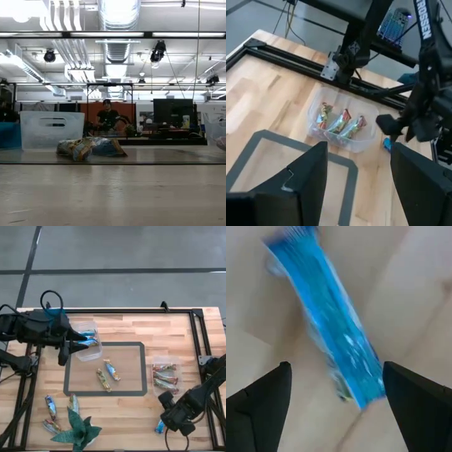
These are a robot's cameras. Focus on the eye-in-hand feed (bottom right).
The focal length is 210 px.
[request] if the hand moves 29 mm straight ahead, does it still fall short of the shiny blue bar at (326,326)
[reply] nope
